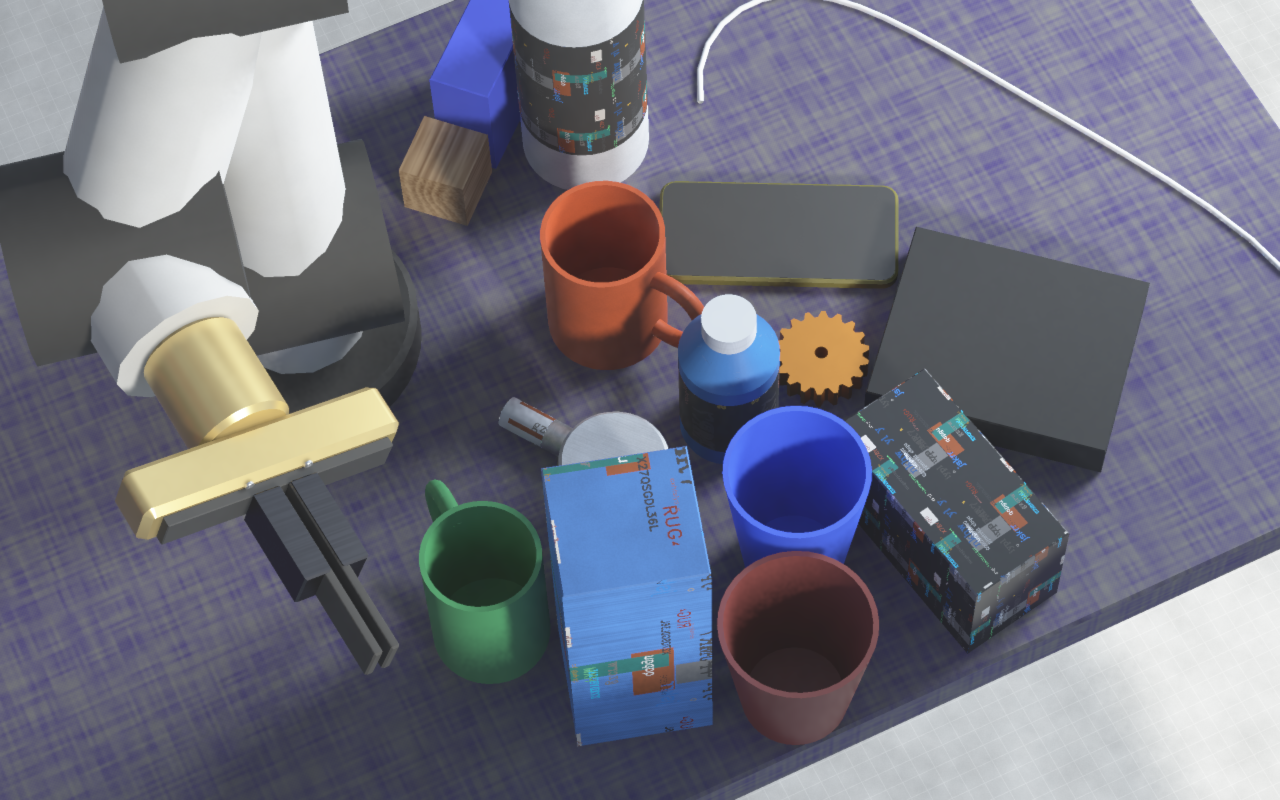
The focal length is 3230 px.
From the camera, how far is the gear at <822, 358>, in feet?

6.1 feet

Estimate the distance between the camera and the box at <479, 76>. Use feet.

6.1 feet

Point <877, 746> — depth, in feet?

9.1 feet

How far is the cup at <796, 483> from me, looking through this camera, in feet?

5.9 feet

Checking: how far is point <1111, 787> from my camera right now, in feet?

9.0 feet

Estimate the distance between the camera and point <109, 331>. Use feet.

5.3 feet

